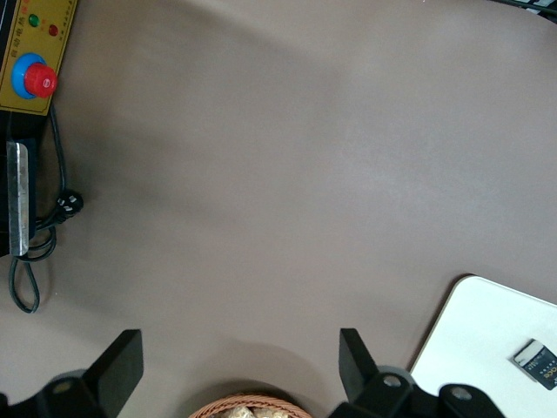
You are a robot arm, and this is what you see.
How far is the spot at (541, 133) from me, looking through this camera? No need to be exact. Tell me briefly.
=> The camera is separated from the spot at (541, 133) by 481 mm.
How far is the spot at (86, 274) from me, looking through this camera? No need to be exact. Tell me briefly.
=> The camera is separated from the spot at (86, 274) by 543 mm.
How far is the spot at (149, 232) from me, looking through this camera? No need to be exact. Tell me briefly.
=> The camera is separated from the spot at (149, 232) by 524 mm.
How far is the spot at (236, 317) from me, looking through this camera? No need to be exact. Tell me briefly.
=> The camera is separated from the spot at (236, 317) by 545 mm.
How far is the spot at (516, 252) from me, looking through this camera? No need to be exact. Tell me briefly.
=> The camera is separated from the spot at (516, 252) by 510 mm.
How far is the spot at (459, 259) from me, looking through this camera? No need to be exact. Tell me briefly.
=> The camera is separated from the spot at (459, 259) by 514 mm.
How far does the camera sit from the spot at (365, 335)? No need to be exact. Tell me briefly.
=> The spot at (365, 335) sits 555 mm from the camera.
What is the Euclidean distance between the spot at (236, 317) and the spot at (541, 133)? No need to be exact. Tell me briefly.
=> The estimated distance from the spot at (541, 133) to the spot at (236, 317) is 532 mm.
